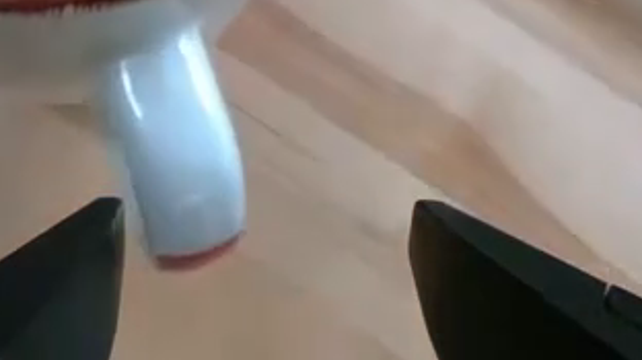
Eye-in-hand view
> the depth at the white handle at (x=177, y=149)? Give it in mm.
91 mm
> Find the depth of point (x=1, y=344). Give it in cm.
5.9 cm
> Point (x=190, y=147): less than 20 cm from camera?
yes
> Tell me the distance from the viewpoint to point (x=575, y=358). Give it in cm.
7.3 cm
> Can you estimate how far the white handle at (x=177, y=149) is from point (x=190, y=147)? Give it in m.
0.002 m
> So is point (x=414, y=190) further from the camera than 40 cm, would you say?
no
